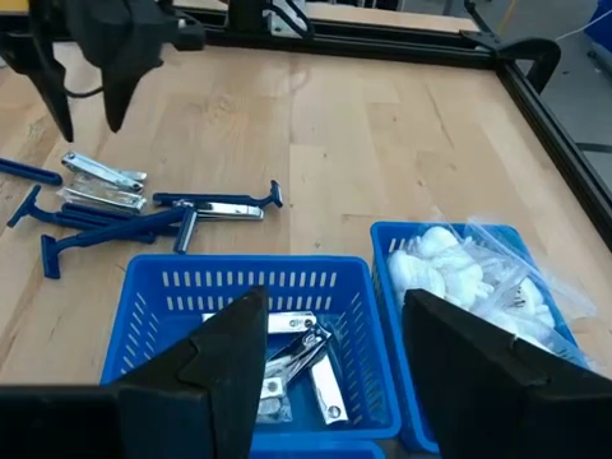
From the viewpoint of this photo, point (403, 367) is 0.227 metres away.
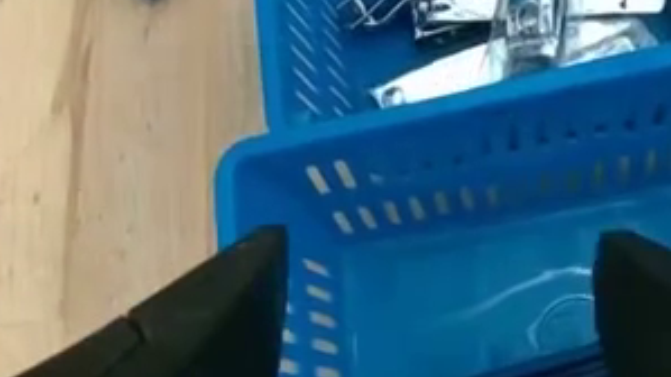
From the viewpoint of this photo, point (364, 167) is 0.176 metres away.
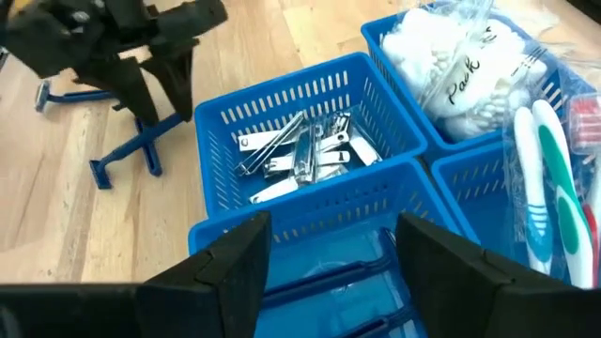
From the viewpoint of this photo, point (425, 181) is 0.183 metres away.
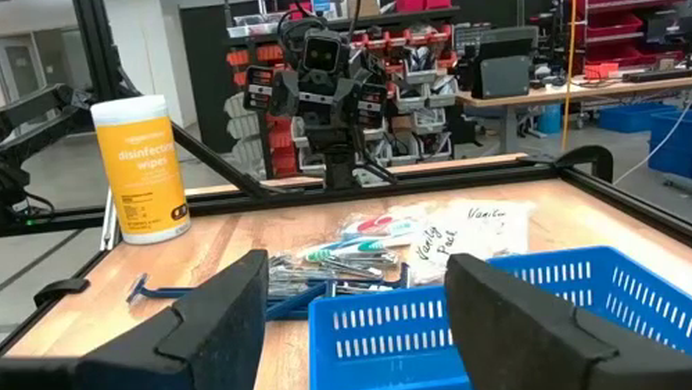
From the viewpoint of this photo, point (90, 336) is 0.431 metres away.
